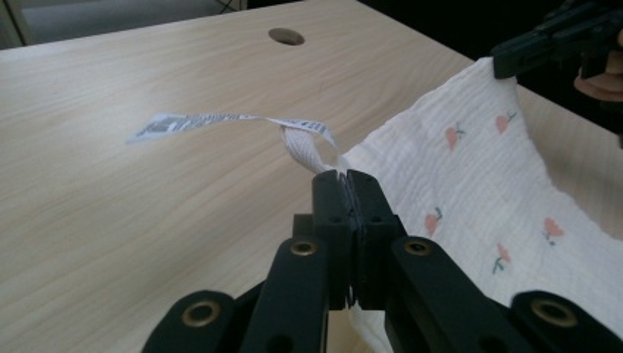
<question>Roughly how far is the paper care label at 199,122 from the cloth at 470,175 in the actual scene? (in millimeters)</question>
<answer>230 mm</answer>
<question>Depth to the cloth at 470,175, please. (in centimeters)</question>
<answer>26.6 cm</answer>
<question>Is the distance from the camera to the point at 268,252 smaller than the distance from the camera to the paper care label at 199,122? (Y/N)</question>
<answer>Y</answer>
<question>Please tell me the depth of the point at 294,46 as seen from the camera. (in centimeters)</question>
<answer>40.8 cm</answer>
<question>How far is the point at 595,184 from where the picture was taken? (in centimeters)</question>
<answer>34.4 cm</answer>
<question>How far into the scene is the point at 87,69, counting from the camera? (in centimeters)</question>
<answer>28.7 cm</answer>
